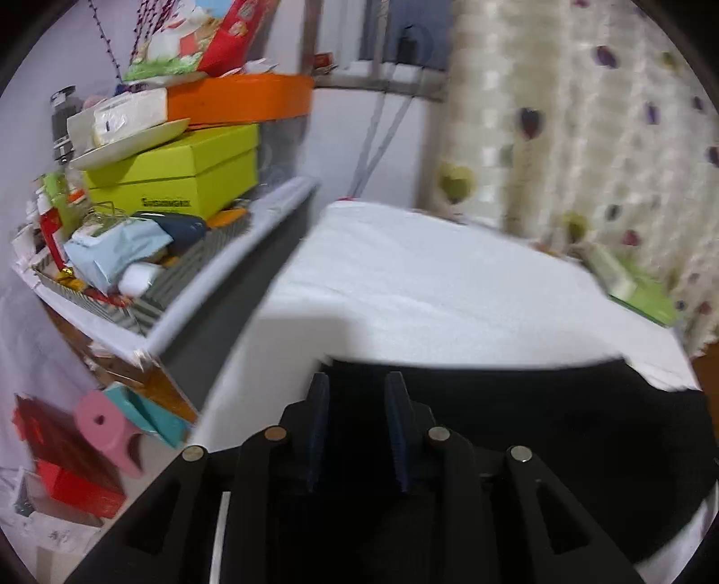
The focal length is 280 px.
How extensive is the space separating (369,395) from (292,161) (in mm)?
478

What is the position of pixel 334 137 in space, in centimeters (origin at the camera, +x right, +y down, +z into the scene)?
(-4.1, -33.8, 47.0)

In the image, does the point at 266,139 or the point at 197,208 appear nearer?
the point at 197,208

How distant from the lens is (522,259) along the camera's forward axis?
13.32 inches

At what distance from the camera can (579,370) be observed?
0.188m

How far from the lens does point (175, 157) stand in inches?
8.48

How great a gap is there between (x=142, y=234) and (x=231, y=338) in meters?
0.191

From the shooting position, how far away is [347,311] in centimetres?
22.5

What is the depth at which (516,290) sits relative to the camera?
28.0 centimetres

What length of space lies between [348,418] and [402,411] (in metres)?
0.072

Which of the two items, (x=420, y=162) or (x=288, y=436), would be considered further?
(x=420, y=162)

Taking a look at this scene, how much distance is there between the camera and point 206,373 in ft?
1.034

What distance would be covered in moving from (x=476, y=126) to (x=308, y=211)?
379mm

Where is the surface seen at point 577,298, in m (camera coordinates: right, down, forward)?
(0.308, -0.016, 0.293)

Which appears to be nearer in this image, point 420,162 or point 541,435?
point 541,435

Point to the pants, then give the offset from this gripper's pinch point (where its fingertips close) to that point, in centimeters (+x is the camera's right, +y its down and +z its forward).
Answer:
(561,426), offset (15.2, 5.1, 1.8)

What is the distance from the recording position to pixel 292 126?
0.409m

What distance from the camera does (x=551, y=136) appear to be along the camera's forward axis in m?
0.294
